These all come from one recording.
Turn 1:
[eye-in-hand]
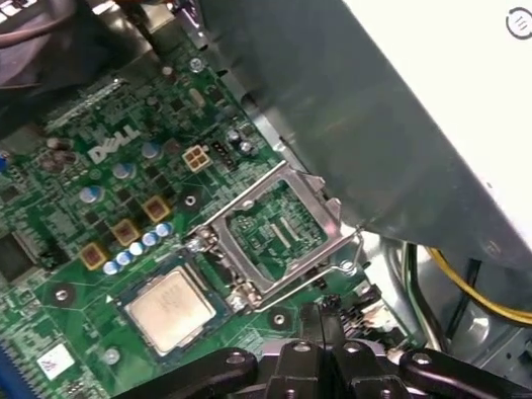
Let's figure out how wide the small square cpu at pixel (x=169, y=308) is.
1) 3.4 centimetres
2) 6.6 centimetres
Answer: 1
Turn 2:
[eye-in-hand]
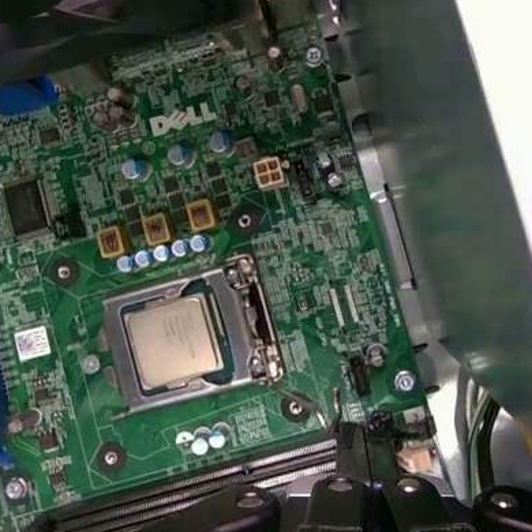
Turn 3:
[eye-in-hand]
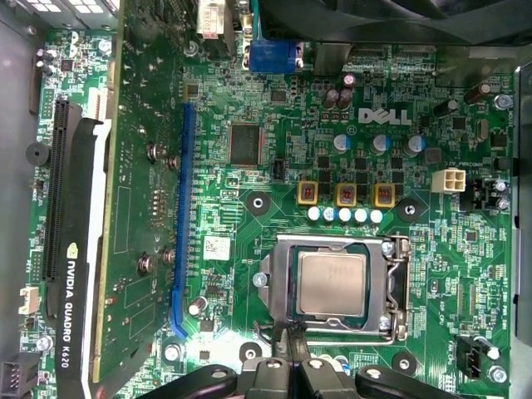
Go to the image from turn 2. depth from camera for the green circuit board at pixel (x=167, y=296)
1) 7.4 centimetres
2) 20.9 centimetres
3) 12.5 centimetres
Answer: 2
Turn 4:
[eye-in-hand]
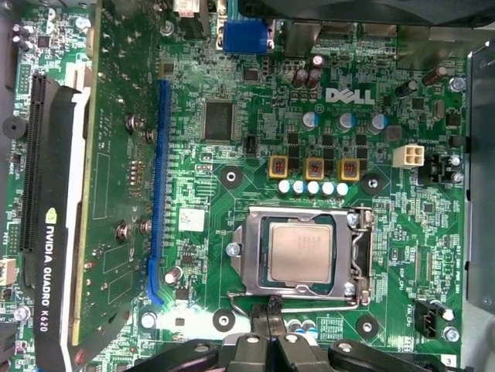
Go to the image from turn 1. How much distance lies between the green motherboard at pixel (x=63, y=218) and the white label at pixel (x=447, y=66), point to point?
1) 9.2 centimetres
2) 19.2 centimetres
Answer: 2
